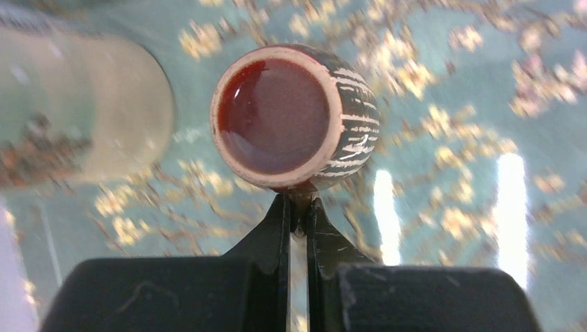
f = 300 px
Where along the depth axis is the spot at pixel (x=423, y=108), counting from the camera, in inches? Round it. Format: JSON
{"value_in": 6}
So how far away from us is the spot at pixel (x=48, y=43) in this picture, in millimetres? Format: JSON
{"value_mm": 121}
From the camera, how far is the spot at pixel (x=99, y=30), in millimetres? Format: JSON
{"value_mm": 189}
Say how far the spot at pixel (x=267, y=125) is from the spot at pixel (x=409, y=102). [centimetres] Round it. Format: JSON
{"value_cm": 10}
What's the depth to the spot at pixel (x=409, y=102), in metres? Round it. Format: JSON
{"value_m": 0.16}
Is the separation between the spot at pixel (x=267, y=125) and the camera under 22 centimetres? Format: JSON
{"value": true}
